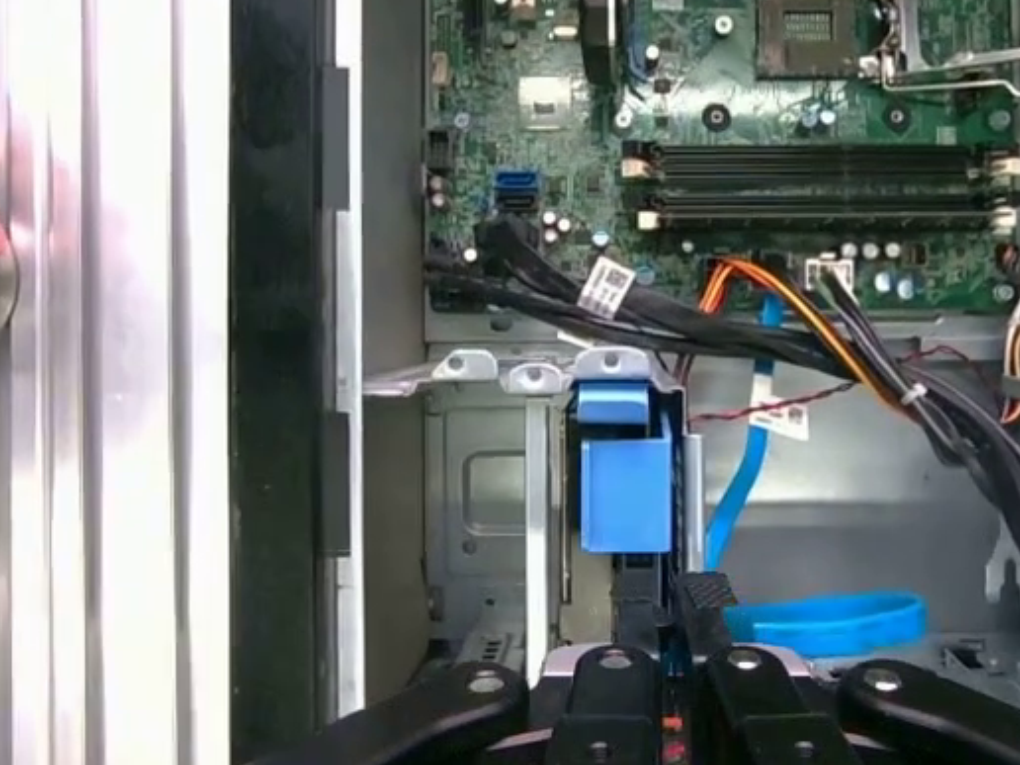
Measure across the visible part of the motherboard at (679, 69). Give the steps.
Physical size ≈ 22.1 cm
Endpoints: (429, 69), (975, 69)
Apparent size = 975 − 429 = 546 px
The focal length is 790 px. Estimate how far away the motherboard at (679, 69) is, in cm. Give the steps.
Depth = focal length × physical size / apparent size = 790 × 22.1 / 546 = 32.0 cm
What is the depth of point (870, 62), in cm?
32.4
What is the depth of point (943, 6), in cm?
32.6
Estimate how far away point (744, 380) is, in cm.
33.0
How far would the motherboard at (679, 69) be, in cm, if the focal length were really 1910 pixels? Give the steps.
Depth = focal length × physical size / apparent size = 1910 × 22.1 / 546 = 77.3 cm
